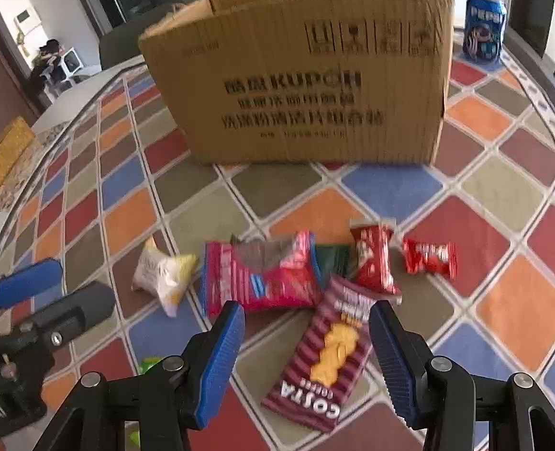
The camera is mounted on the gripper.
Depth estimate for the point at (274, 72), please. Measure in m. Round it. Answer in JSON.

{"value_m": 0.19}

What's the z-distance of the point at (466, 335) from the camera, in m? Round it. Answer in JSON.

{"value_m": 0.15}

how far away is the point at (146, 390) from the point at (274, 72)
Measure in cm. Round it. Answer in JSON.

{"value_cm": 20}

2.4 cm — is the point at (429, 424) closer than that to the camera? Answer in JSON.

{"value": false}

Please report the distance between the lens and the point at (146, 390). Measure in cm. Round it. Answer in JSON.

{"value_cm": 6}

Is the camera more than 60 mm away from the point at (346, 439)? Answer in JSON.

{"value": true}

